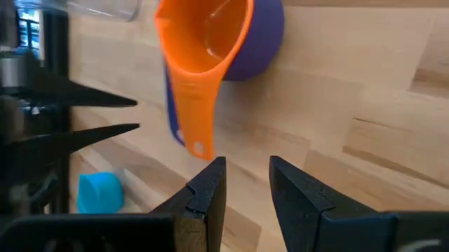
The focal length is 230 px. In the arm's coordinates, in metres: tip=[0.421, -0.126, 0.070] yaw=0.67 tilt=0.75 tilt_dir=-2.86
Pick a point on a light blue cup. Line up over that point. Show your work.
Light blue cup: at (100, 191)
Spot straight below the gripper: (312, 144)
Gap right in the picture ≈ -0.280 m
Gap up in the picture ≈ -0.094 m
Picture right, in the arm's axes = (cos(yaw), sin(yaw)) = (cos(0.67), sin(0.67)) = (0.784, 0.621)
Picture up, in the arm's axes = (-sin(yaw), cos(yaw)) = (-0.621, 0.784)
Move = gap right · picture right + gap up · picture up = -0.280 · (0.784, 0.621) + (-0.094) · (-0.621, 0.784) = (-0.161, -0.248) m
New position = tip + move = (0.421, -0.126) + (-0.161, -0.248) = (0.260, -0.374) m
Distance to move = √((-0.161)² + (-0.248)²) = 0.296 m
Lined up to begin with (within 0.02 m)? 0.296 ≥ 0.02, so no
